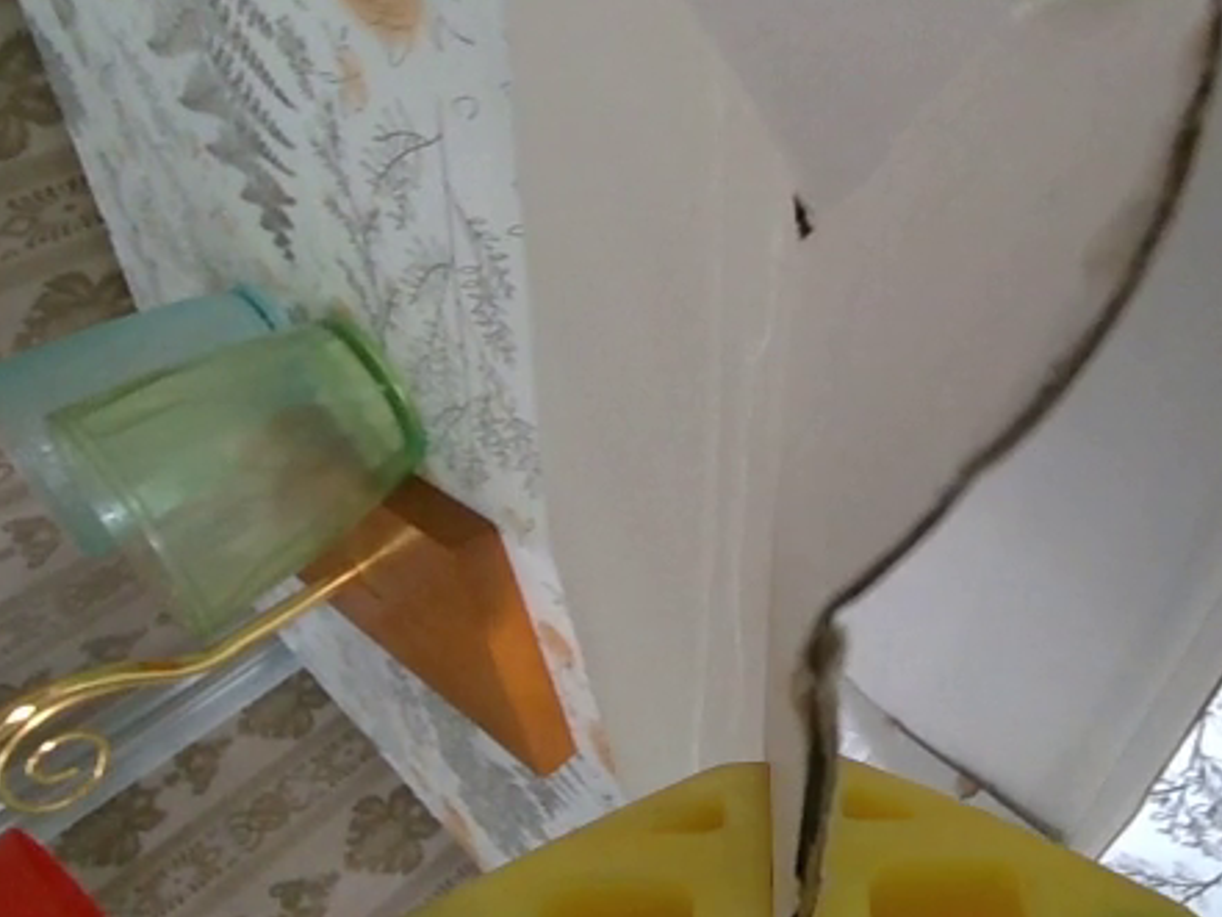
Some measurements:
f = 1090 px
Q1. What's the green cup @ x=225, y=464's width?
A1. Maybe 9.7 cm.

Q2. How far into the scene is the wooden block, counting from the camera?
A2. 39.8 cm.

